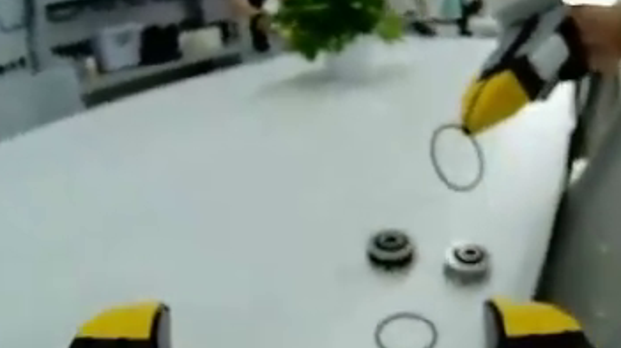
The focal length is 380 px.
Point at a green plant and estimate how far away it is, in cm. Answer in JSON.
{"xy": [324, 15], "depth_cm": 93.9}
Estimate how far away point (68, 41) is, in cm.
216.1
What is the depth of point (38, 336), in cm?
22.0
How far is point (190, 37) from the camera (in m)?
2.52
